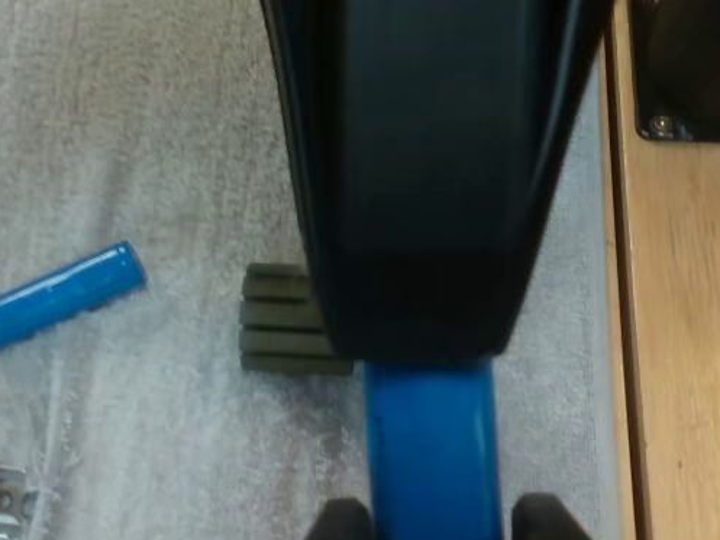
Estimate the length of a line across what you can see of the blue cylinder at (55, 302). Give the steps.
True size ~ 1.7 cm
Edges: (44, 276), (63, 318)
Size in the image = sqrt((63 - 44)**2 + (318 - 276)**2) = 46 px
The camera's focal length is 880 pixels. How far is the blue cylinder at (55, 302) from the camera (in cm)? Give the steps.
Depth = focal length * true size / size in the image = 880 * 1.7 / 46 = 32.5 cm
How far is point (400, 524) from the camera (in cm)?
9.8
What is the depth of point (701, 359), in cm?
34.6
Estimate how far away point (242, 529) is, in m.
0.316
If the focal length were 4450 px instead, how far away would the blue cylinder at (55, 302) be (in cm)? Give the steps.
Depth = focal length * true size / size in the image = 4450 * 1.7 / 46 = 164.5 cm
